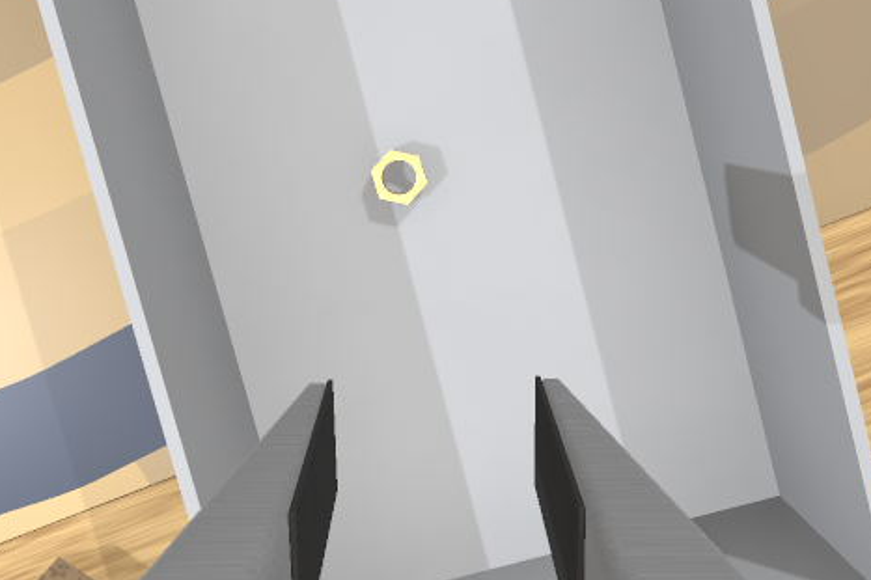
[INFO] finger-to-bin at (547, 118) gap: 12.4 cm
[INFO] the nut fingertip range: 10.7 cm
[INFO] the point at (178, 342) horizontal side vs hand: left
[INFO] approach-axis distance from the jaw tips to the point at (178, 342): 6.4 cm
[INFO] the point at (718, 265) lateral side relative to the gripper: right
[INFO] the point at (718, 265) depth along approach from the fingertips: 11.0 cm
